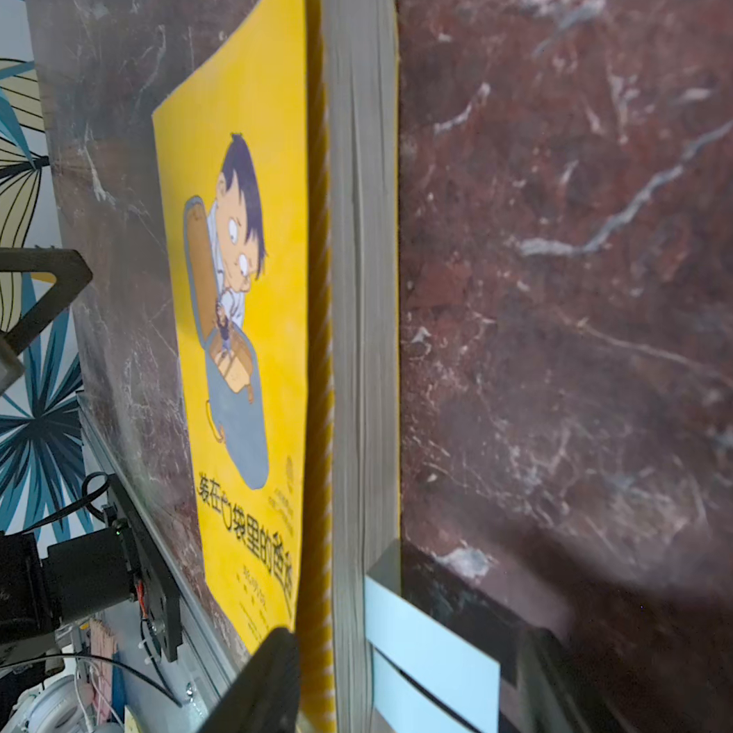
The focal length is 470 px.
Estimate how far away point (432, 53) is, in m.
0.100
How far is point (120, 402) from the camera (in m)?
0.420
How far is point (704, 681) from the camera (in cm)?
7.9
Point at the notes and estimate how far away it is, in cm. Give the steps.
Position in the image: (433, 654)
Edge pixels: (365, 604), (499, 704)
Apparent size = √((499 - 365)² + (704 - 604)²) = 167 px
True size ≈ 4.2 cm
Depth = focal length · true size / apparent size = 470 · 4.2 / 167 = 11.8 cm
